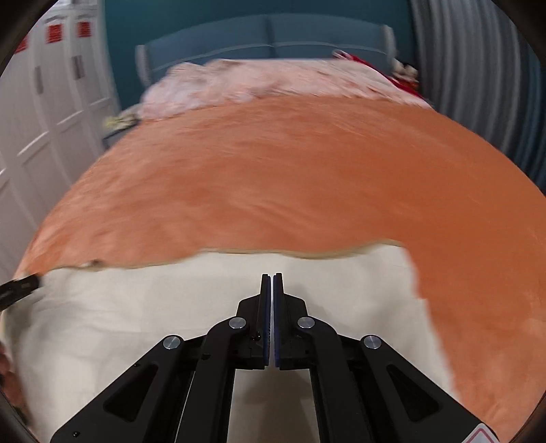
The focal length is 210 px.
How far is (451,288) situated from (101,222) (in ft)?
1.749

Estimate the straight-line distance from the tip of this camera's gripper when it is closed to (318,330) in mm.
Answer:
58

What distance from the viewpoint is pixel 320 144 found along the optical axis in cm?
40.8

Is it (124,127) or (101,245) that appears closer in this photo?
(101,245)

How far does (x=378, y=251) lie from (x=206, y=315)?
0.566 feet

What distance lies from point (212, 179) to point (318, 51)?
1398 mm

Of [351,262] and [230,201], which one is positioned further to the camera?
[230,201]

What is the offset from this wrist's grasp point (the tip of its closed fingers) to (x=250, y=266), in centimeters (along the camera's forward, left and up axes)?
(6.1, 2.2, 0.3)

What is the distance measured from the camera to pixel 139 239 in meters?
0.257

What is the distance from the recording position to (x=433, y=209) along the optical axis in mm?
240

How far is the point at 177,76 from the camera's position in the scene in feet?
2.970

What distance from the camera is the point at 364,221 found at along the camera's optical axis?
0.776 feet

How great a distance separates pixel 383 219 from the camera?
0.236 m

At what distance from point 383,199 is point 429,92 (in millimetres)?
1901

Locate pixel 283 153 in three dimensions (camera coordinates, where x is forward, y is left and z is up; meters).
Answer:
(0.387, -0.017, 0.147)

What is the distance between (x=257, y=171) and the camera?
1.137ft

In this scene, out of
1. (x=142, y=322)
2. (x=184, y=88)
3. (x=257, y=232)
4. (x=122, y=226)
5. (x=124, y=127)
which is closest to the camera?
(x=142, y=322)

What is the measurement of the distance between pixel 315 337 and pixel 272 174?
0.294 meters

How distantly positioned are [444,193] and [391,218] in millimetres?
151

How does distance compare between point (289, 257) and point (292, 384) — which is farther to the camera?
point (289, 257)

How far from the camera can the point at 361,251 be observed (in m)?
0.201

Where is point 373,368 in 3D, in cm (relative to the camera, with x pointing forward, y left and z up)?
(5.2, -3.2, -4.5)

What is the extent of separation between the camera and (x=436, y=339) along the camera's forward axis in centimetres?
12.3

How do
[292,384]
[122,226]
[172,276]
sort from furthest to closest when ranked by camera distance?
[122,226] → [172,276] → [292,384]

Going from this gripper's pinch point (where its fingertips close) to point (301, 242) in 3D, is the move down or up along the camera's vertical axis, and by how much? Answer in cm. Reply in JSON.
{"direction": "up", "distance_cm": 2.3}

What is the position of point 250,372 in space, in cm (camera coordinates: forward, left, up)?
(13.0, 1.8, -10.7)

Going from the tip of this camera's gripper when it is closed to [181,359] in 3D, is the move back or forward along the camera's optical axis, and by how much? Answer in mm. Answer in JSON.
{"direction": "back", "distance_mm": 71}
